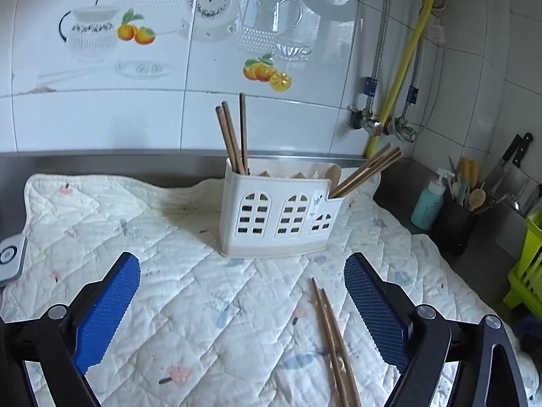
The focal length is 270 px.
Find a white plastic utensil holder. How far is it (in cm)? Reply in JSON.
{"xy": [282, 214], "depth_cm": 38.9}
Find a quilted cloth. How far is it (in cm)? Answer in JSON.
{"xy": [213, 371], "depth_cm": 23.4}
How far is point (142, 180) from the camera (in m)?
0.461
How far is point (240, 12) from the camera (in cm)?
40.2
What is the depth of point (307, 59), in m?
0.478
